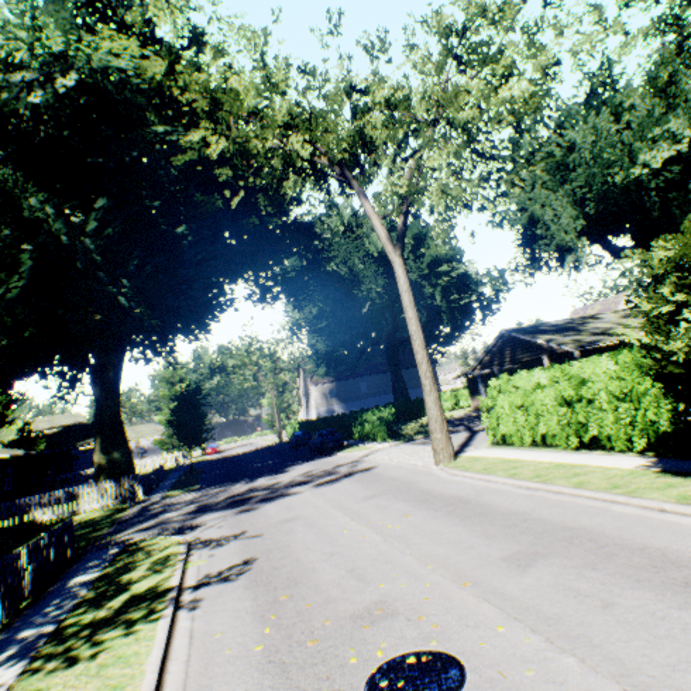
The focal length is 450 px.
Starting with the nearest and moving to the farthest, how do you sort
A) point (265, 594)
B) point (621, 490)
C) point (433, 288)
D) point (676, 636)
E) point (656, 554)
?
point (676, 636) → point (656, 554) → point (265, 594) → point (621, 490) → point (433, 288)

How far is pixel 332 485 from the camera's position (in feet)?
62.6

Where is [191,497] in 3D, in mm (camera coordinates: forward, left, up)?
(24896, 8086, -7890)

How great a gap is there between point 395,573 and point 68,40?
919 inches

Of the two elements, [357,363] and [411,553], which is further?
[357,363]

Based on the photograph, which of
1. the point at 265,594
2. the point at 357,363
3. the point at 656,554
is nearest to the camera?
the point at 656,554

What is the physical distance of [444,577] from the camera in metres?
7.72

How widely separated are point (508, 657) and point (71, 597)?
33.4 feet

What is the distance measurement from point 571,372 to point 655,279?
12497mm

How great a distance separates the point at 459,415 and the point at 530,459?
2977cm

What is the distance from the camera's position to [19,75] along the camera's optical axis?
1818 cm

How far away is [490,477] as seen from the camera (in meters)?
14.0

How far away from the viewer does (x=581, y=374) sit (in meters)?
20.0

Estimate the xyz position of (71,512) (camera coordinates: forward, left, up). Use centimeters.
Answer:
(2782, 1591, -960)

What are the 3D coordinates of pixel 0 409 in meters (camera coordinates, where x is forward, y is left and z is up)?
(39.88, 29.03, -5.22)

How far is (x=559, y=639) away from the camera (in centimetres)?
534

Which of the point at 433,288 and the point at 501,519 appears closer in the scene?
the point at 501,519

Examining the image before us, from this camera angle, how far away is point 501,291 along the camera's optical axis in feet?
180

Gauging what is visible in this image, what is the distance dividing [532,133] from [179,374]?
5690cm

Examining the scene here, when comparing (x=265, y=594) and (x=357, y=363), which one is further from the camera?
(x=357, y=363)

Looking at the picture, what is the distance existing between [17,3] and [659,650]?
85.1ft

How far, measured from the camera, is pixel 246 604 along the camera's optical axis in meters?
8.54

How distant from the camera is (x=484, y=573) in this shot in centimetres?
754
